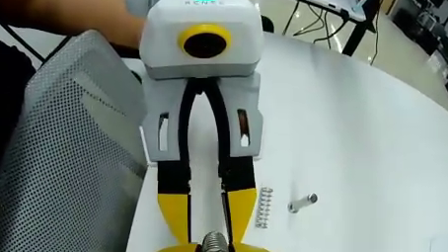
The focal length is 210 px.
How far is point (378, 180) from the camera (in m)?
0.269
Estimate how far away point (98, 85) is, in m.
0.215
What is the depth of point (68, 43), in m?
0.165
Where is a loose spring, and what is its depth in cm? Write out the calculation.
Position in the image: (263, 206)
Edge pixels: (260, 229), (266, 186)
Apparent size = √((266 − 260)² + (229 − 186)²) = 43 px
Physical size ≈ 5.6 cm
Distance from the camera = focal length × physical size ÷ apparent size = 210 × 5.6 ÷ 43 = 27.3 cm
